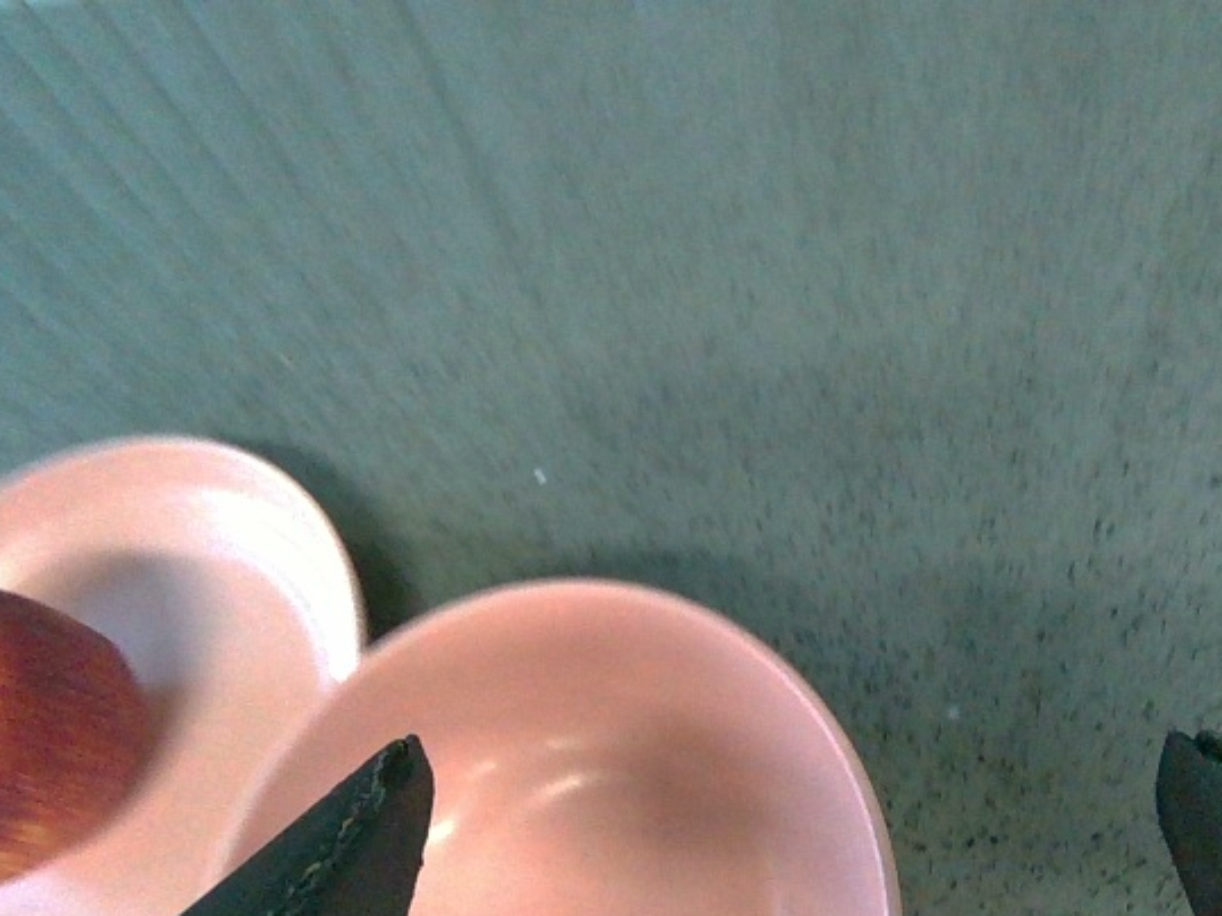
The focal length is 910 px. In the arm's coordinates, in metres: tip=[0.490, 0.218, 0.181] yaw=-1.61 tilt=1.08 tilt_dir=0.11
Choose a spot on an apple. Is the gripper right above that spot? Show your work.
Apple: at (35, 728)
Going straight down, the gripper lands at: (836, 887)
Offset right in the image: about -0.189 m
Offset up in the image: about 0.040 m
Image right, in the arm's axes = (cos(yaw), sin(yaw)) = (cos(-1.61), sin(-1.61)) = (-0.039, -0.999)
Image up, in the arm's axes = (-sin(yaw), cos(yaw)) = (0.999, -0.039)
Move = offset right * image right + offset up * image up = -0.189 * (-0.039, -0.999) + 0.040 * (0.999, -0.039) = (0.047, 0.187) m
Target = tip + move = (0.490, 0.218) + (0.047, 0.187) = (0.537, 0.405) m
Distance to move = sqrt(0.047^2 + 0.187^2) = 0.193 m
Lined up (within 0.02 m)? 0.193 >= 0.02, so no
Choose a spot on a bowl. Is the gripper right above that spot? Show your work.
Bowl: at (622, 840)
Going straight down, the gripper lands at: (836, 887)
Offset right in the image: about -0.053 m
Offset up in the image: about 0.019 m
Image right, in the arm's axes = (cos(yaw), sin(yaw)) = (cos(-1.61), sin(-1.61)) = (-0.039, -0.999)
Image up, in the arm's axes = (-sin(yaw), cos(yaw)) = (0.999, -0.039)
Move = offset right * image right + offset up * image up = -0.053 * (-0.039, -0.999) + 0.019 * (0.999, -0.039) = (0.021, 0.052) m
Target = tip + move = (0.490, 0.218) + (0.021, 0.052) = (0.511, 0.270) m
Distance to move = sqrt(0.021^2 + 0.052^2) = 0.056 m
Lined up (within 0.02 m)? 0.056 >= 0.02, so no
